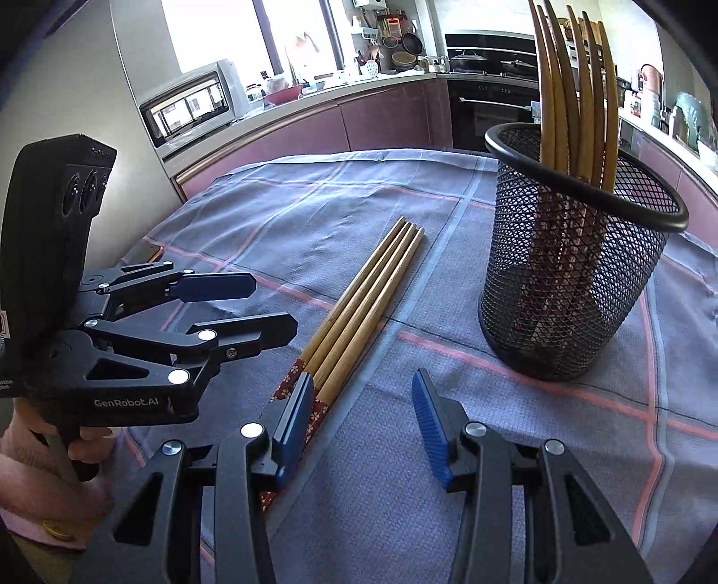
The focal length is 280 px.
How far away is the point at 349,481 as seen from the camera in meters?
0.101

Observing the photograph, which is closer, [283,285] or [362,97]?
[283,285]

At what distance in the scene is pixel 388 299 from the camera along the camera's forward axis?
16.0cm

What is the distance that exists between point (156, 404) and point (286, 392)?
0.221 feet

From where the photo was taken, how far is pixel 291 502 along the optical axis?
0.097m

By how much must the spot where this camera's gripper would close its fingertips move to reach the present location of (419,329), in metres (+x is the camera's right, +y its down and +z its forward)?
(0.031, -0.026, 0.015)

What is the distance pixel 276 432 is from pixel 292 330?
64 millimetres

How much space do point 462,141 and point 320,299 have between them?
7.648 ft

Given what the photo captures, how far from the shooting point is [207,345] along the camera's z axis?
95mm

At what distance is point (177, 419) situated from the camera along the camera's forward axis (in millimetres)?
76

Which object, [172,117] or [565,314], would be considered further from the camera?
[172,117]

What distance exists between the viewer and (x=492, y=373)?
4.69 inches

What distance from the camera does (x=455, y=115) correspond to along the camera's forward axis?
167.8 centimetres

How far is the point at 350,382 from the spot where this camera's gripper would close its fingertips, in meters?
0.007

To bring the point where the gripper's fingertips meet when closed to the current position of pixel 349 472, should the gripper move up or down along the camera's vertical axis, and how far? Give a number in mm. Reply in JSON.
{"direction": "down", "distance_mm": 32}

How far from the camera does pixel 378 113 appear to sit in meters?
1.100

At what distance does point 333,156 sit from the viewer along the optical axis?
0.344 metres

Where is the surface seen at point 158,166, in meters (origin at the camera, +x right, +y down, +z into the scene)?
(-0.400, -0.287, 0.383)

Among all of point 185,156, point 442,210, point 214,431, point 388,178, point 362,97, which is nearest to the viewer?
point 214,431

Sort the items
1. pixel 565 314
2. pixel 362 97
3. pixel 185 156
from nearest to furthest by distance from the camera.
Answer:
pixel 565 314 < pixel 185 156 < pixel 362 97

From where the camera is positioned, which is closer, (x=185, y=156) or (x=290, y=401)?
(x=290, y=401)

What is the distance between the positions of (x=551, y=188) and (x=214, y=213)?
0.366 meters

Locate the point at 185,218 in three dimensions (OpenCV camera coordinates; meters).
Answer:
(-0.254, -0.134, 0.327)

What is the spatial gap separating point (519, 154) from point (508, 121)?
226.7 centimetres

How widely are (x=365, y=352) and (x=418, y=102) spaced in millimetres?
1970

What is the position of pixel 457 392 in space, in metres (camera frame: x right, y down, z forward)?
(0.045, 0.038, 0.117)

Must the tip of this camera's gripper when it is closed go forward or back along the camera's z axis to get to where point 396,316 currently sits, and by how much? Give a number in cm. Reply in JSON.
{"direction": "forward", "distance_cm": 2.4}
